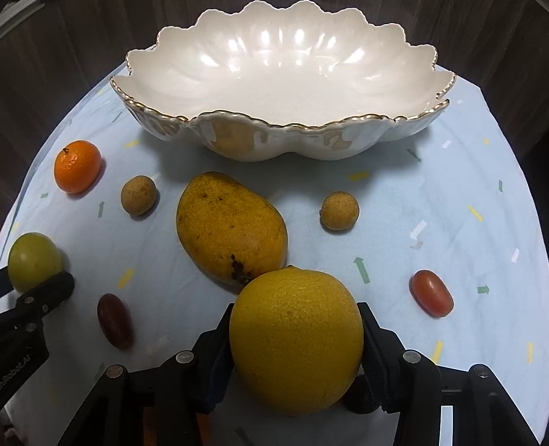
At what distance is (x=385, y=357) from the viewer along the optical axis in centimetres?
6.7

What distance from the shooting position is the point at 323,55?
0.243 meters

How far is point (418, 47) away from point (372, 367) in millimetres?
271

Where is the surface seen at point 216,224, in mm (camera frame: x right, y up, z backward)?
(-27, 0, -113)

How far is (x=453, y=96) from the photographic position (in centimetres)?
22.6

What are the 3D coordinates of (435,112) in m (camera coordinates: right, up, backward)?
(0.087, 0.064, -0.108)

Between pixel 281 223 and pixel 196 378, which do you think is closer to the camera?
pixel 196 378

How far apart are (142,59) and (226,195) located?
0.600 ft

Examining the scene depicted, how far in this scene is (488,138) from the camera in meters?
0.186

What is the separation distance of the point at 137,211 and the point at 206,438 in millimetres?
140

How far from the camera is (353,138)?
0.363 feet

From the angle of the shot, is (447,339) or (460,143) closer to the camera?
(447,339)

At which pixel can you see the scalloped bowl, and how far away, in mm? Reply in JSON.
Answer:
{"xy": [253, 141], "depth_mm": 116}

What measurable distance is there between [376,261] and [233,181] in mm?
93

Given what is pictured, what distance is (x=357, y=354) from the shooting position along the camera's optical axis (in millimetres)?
76

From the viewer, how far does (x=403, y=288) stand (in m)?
0.124

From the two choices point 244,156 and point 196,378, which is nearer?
point 196,378

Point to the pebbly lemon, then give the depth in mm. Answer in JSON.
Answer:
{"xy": [296, 341], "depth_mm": 71}

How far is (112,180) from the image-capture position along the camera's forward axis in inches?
6.83
